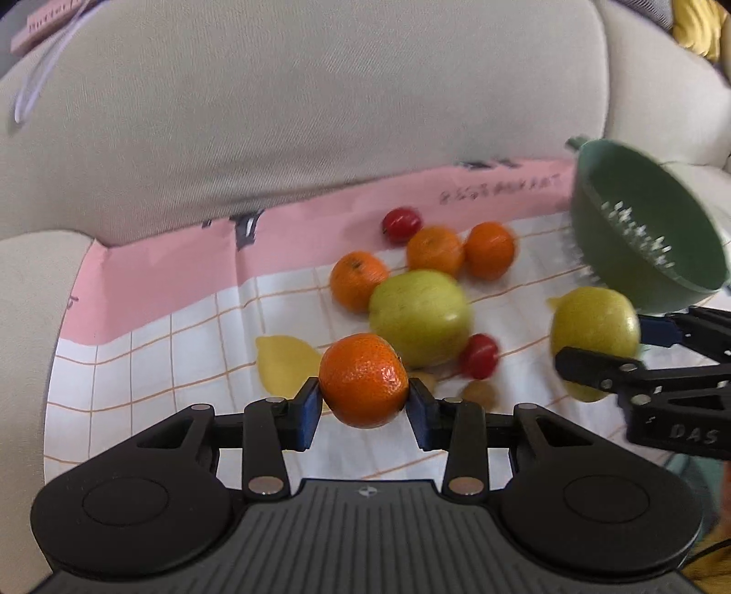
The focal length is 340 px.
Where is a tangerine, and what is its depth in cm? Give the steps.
Location: (364, 380)
Edges: (337, 341), (388, 421)
Size in pixels = √((388 − 337)² + (421 − 341)²) = 95 px
Physical size ≈ 3.7 cm
Distance from the camera = focal length × physical size / size in pixels = 340 × 3.7 / 95 = 13.2 cm
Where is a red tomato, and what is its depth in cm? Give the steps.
Location: (480, 355)
Edges: (470, 376), (490, 336)
Size in pixels = √((490 − 470)² + (376 − 336)²) = 45 px
Physical size ≈ 3.0 cm
Distance from the camera = focal length × physical size / size in pixels = 340 × 3.0 / 45 = 22.7 cm
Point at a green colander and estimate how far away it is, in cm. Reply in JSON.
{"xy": [643, 234], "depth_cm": 30.3}
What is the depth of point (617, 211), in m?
0.317
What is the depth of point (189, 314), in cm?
25.8
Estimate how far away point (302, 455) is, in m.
0.200
